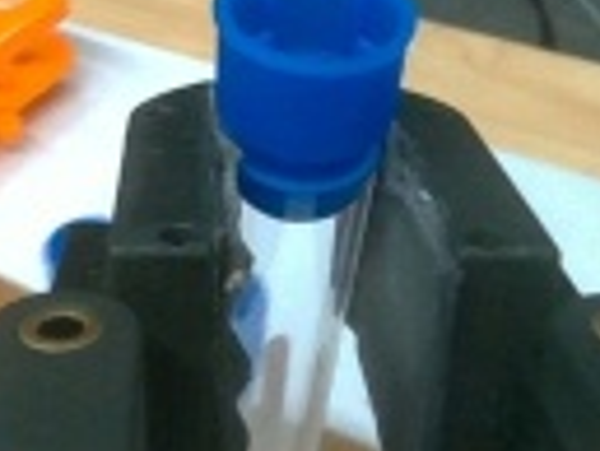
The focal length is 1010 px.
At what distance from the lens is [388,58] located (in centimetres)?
7.8

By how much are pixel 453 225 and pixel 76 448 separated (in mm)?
34

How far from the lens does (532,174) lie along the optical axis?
1.214ft

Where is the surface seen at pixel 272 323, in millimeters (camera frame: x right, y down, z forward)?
(-3, 9, 93)

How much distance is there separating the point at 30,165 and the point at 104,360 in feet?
1.091

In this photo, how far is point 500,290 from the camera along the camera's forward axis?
77 mm

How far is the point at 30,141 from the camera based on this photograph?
1.292 feet

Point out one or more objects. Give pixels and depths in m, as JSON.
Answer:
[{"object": "blue cap", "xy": [309, 95], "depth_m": 0.077}]

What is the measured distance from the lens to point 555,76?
1.453 ft

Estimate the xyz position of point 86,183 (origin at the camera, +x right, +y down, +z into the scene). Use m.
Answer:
(-0.081, -0.016, 0.374)

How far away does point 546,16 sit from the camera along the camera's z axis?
1.579 metres

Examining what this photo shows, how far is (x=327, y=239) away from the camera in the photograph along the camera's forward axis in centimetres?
8.9

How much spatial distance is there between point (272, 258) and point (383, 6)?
2.4 cm

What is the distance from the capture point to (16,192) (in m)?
0.373
